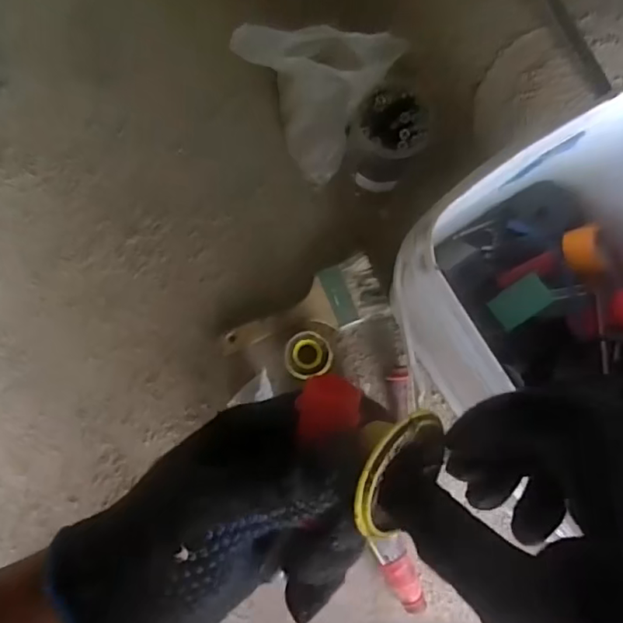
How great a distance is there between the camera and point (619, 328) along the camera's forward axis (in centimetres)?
51.9

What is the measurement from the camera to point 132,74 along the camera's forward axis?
2.145ft

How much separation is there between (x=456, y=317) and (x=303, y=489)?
8.89 inches

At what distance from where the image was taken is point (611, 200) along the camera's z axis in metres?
0.54

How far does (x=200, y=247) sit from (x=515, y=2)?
47.7cm

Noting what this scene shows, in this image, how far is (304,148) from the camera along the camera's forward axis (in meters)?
0.60

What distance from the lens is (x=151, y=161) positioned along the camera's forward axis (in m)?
0.65

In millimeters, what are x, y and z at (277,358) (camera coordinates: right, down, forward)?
(-38, 53, 624)

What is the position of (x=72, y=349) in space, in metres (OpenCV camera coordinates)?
(-0.271, 0.044, 0.627)

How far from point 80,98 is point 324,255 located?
341 mm

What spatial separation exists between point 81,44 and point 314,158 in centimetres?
31.1

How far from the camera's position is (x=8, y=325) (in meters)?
0.63

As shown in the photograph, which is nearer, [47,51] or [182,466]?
[182,466]

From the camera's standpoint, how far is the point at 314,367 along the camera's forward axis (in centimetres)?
62.1

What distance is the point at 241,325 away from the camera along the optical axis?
62.9 centimetres

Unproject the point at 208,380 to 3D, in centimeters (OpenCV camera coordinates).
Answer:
(-11.8, 7.9, 63.3)

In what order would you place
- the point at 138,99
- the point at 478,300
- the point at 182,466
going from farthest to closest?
1. the point at 138,99
2. the point at 478,300
3. the point at 182,466

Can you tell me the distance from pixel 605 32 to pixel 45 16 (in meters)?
0.68

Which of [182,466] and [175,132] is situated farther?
[175,132]

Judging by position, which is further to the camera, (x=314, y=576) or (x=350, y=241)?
(x=350, y=241)

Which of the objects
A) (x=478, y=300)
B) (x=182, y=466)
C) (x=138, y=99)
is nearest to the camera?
(x=182, y=466)

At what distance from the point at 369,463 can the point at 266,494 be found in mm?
40

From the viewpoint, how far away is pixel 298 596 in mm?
245
